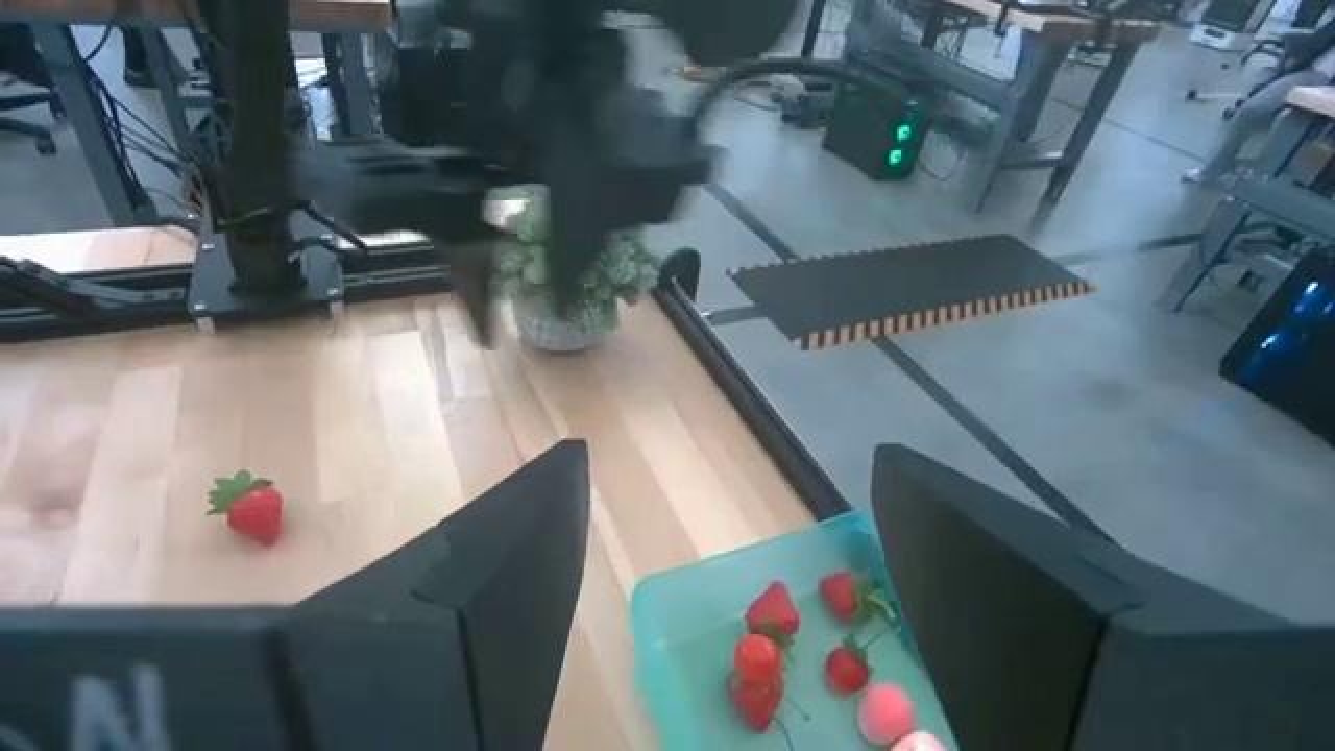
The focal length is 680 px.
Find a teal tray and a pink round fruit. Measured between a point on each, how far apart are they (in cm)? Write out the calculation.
Teal tray: at (689, 603), depth ≈ 40.7 cm
Pink round fruit: at (887, 708), depth ≈ 38.0 cm
Difference across the image ≈ 12.2 cm
Depth difference = 40.7 - 38.0 = 2.7 cm
Distance = √(difference across the image² + depth difference²) = √(12.2² + 2.7²) = 12.5 cm
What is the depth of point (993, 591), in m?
0.074
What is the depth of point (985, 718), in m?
0.076
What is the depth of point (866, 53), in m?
3.599
